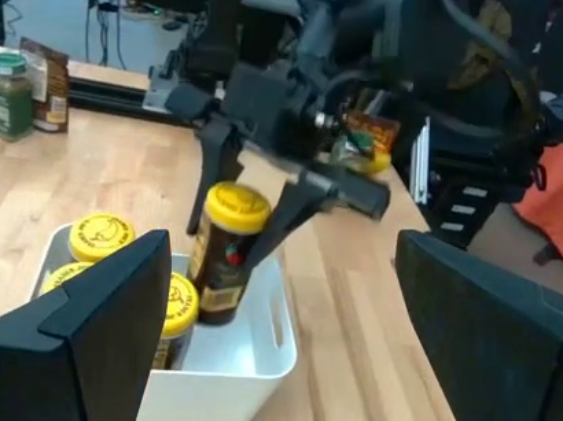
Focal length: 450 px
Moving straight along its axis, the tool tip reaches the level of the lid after 186 millimeters.
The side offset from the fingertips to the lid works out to 13 millimeters left.
